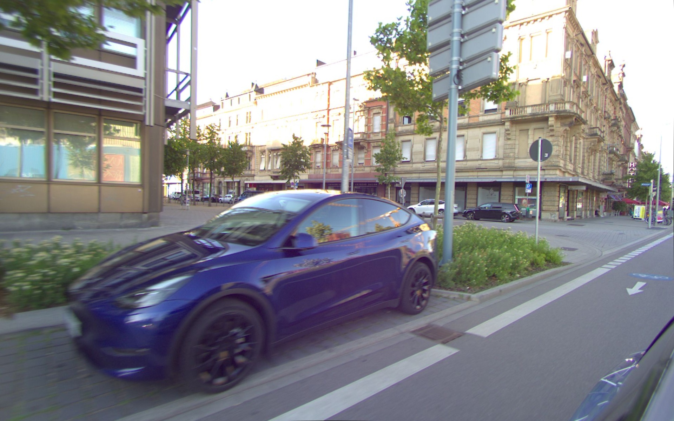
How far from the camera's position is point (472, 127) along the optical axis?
32.3 meters

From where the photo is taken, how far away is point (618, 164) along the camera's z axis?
5328cm

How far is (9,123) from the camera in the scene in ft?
33.1

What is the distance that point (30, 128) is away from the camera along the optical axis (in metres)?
10.2

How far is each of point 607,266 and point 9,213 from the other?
16.0m

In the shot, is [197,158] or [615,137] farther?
[615,137]

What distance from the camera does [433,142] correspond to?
35.1 m

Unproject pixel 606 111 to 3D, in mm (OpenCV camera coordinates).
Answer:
(33052, -10991, 42046)

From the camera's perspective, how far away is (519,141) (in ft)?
97.5

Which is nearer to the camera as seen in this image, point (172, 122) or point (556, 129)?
point (172, 122)

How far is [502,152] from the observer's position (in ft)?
100

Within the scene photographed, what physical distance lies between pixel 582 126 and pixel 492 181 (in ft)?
27.3

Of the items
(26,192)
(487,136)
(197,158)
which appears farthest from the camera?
(197,158)

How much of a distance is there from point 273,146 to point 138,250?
46.8m

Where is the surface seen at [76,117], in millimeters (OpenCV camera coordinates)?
(-8065, -2684, 10958)

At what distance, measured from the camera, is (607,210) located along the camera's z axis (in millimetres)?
43388

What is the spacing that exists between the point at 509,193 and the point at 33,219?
1229 inches

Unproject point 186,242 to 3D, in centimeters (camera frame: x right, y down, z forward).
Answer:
(-141, 34, 337)

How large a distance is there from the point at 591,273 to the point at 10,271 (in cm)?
1022

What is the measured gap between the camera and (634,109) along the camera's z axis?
65711 millimetres

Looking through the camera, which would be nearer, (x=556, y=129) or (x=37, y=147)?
(x=37, y=147)

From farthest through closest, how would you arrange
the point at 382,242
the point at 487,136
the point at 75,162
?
1. the point at 487,136
2. the point at 75,162
3. the point at 382,242

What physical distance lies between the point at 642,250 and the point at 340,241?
1271cm
